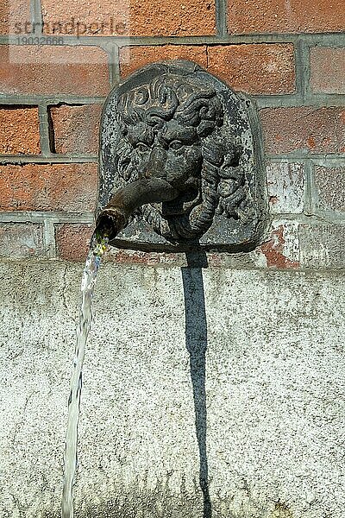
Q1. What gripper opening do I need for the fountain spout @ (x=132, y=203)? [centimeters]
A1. 3.2 cm.

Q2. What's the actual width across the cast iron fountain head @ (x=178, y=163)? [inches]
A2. 8.7 in.

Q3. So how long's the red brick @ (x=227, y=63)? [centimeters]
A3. 24.1 cm.

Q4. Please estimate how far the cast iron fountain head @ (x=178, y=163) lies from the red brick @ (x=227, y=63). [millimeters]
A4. 159 mm.

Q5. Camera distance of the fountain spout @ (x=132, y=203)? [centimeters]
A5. 161.6 cm.

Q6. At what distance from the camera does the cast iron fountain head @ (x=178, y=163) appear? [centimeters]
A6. 169.0 cm.

